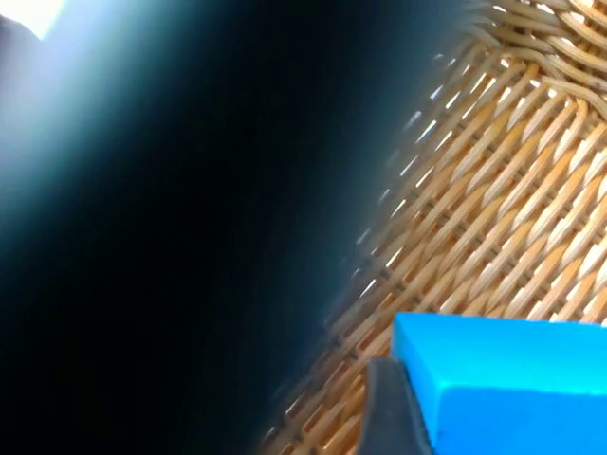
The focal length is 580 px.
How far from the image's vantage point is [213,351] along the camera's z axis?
21.9 cm

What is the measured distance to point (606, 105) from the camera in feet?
0.749

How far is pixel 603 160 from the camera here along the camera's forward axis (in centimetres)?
23.2

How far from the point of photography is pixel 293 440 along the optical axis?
221mm

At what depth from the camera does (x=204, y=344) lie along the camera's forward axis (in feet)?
0.717

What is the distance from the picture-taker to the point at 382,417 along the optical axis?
0.298ft
